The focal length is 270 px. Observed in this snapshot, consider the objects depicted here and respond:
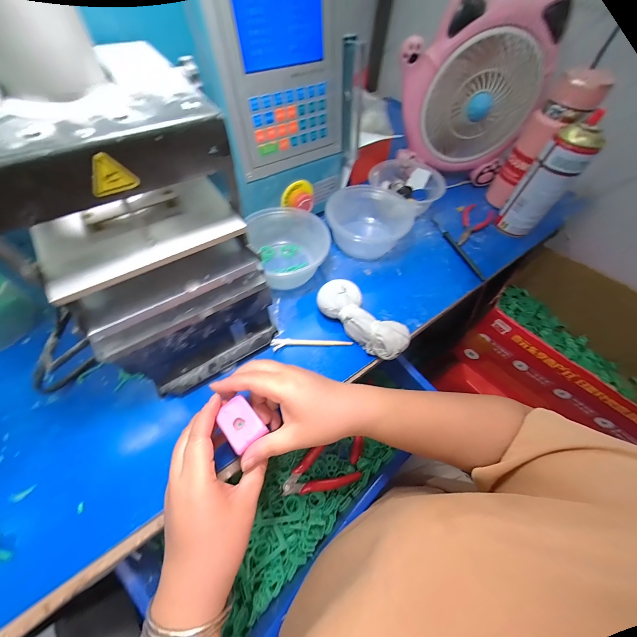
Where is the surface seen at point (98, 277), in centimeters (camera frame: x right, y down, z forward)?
(-14.8, -2.8, 18.0)

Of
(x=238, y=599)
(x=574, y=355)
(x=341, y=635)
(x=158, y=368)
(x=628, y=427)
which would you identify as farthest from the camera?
(x=574, y=355)

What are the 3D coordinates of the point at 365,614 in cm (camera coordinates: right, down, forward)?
(3.1, 19.7, 17.7)

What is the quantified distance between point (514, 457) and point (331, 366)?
20.6 centimetres

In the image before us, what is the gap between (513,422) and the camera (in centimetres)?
28.0

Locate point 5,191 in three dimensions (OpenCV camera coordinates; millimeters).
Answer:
(-147, -60, 126)

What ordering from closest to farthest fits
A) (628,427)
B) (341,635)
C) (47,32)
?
1. (47,32)
2. (341,635)
3. (628,427)

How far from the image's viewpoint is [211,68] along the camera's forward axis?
274 mm

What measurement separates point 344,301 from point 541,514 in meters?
0.265

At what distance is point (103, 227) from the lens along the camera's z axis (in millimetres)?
200

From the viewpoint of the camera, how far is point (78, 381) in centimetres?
32.1

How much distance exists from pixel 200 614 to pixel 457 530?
0.185 metres

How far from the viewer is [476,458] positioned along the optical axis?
274mm

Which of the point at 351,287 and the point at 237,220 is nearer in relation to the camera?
the point at 237,220

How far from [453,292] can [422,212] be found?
18.1cm

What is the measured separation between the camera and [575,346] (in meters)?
0.659

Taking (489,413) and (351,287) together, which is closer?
(489,413)

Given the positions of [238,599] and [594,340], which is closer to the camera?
[238,599]

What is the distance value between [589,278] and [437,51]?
594mm

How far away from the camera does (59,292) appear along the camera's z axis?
6.68 inches

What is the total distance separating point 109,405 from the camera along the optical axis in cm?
31.9

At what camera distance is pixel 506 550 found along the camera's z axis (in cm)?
17.0

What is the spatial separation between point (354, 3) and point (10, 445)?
1.106 m
